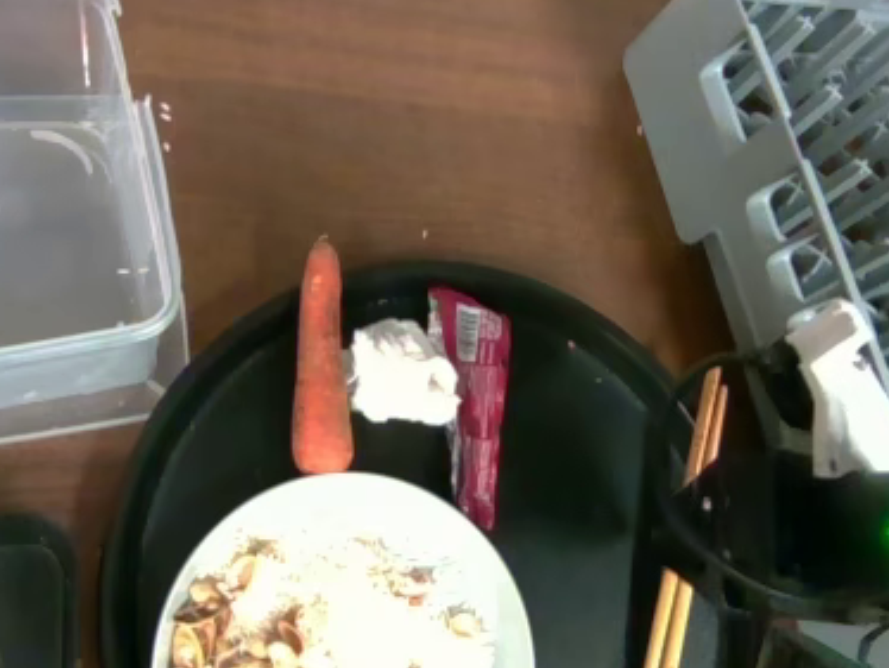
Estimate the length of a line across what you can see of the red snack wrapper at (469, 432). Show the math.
Physical span ≈ 12.6 cm
Endpoints: (469, 298), (469, 517)
Apparent span = 517 - 298 = 219 px
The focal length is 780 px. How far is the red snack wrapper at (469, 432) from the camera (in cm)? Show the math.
Distance = focal length · physical span / apparent span = 780 · 12.6 / 219 = 44.9 cm
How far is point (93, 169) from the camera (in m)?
0.43
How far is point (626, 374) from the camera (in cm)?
47.5
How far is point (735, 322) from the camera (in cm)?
50.0
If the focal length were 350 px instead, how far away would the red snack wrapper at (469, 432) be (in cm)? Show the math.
Distance = focal length · physical span / apparent span = 350 · 12.6 / 219 = 20.1 cm
